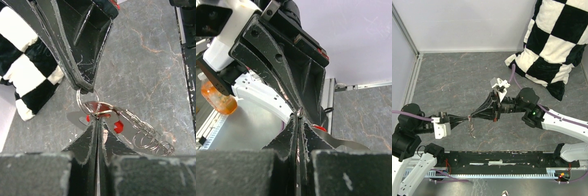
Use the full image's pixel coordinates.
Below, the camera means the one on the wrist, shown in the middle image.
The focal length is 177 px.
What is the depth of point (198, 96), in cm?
286.0
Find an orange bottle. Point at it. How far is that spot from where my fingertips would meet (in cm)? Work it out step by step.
Where the fingertips would meet: pixel (298, 118), depth ~ 15.0 cm
Orange bottle: pixel (215, 98), depth ~ 71.4 cm
Ahead = object depth - fingertip depth = 71.4 - 15.0 = 56.4 cm
Right of the fingertips ~ -34.2 cm
Down from the fingertips ~ -1.8 cm
Straight-line distance = sqrt(ahead**2 + right**2 + down**2) = sqrt(56.4**2 + (-34.2)**2 + (-1.8)**2) = 66.0 cm
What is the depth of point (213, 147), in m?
0.66
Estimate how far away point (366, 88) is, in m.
0.64
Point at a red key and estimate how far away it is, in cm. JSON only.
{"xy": [319, 128], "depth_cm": 17.5}
